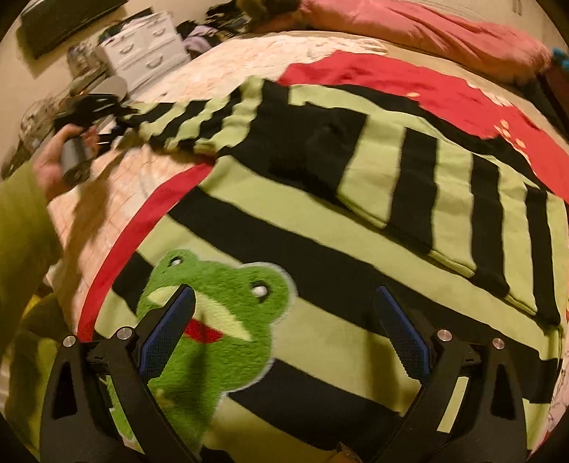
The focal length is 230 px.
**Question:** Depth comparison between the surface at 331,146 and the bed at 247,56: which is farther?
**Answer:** The bed at 247,56

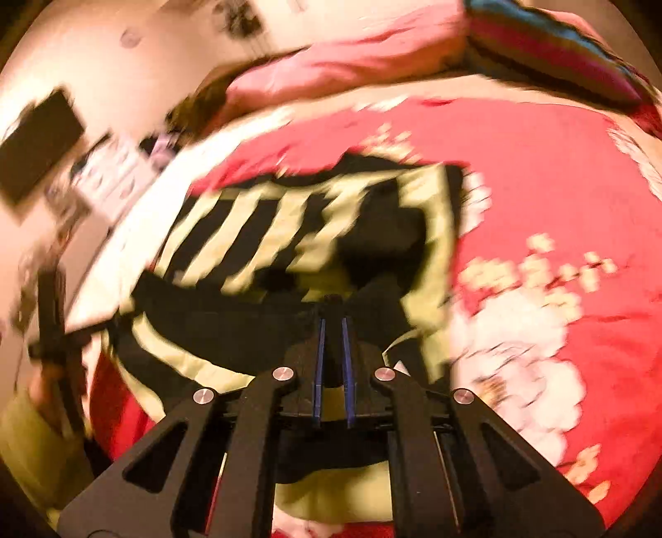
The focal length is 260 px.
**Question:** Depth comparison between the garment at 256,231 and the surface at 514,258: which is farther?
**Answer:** The garment at 256,231

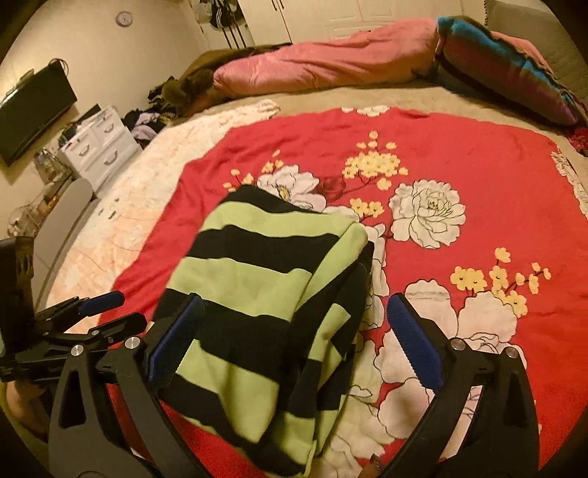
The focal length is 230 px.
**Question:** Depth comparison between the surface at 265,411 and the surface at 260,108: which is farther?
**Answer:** The surface at 260,108

